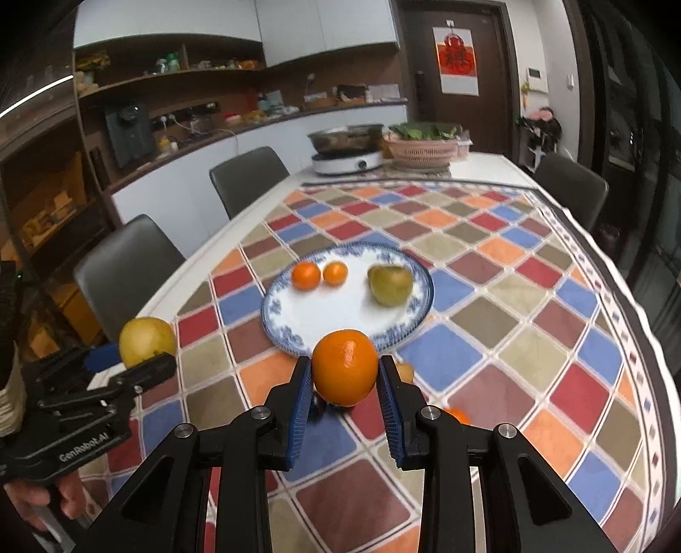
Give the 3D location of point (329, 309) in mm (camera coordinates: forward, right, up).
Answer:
(320, -19, -20)

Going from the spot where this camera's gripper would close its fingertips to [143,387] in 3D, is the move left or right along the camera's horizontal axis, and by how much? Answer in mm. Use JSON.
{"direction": "left", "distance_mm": 118}

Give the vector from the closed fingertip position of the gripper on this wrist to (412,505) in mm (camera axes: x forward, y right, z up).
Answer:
(15, 49, -123)

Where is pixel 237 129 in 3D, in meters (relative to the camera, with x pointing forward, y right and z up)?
(1.227, -0.629, 0.963)

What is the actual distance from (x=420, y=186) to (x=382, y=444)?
615 mm

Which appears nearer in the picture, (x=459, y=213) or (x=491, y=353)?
(x=491, y=353)

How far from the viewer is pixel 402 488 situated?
0.16 metres

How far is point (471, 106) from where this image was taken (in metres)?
1.63

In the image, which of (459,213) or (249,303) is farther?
(459,213)

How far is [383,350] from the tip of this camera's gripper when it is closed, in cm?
12.9

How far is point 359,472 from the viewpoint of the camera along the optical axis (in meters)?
0.17

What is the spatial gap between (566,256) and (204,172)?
137.3cm

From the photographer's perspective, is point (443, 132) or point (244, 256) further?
point (443, 132)

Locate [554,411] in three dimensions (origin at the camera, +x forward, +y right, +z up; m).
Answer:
(0.168, 0.197, -0.111)

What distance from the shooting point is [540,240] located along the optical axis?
37.5cm

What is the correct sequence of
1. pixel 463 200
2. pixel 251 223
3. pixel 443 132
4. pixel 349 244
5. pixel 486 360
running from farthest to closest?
pixel 443 132 → pixel 251 223 → pixel 463 200 → pixel 349 244 → pixel 486 360

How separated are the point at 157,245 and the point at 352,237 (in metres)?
0.70

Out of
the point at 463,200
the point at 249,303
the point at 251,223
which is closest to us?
the point at 249,303

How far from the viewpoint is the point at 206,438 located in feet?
0.21

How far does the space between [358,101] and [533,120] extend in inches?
54.20

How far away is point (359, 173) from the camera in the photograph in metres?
0.78

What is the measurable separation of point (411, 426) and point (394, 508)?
14.1 cm

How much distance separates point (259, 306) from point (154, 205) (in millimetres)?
878

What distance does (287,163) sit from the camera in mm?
1695

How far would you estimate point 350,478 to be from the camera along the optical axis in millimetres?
171

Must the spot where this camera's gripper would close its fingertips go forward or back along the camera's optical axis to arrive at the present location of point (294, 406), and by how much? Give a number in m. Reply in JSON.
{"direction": "back", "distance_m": 0.045}

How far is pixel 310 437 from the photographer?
8.01 inches
